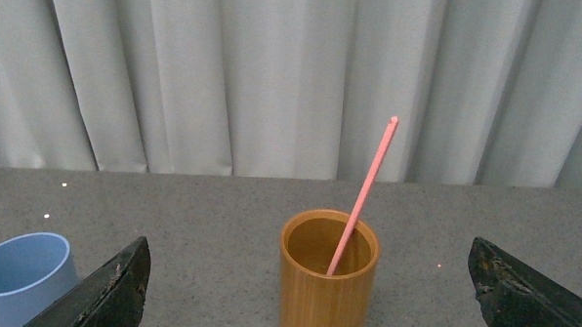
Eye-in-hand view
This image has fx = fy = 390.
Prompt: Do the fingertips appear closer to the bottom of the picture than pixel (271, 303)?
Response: No.

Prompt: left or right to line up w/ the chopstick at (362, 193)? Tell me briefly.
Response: Right for the chopstick at (362, 193).

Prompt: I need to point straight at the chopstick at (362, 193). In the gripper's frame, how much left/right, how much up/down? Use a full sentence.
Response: It's 7.0 centimeters right and 12.0 centimeters down in the gripper's frame.

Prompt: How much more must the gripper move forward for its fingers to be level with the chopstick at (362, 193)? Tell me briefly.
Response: 19.5 centimeters in the pointing direction.

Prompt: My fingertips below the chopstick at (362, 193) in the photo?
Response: Yes.

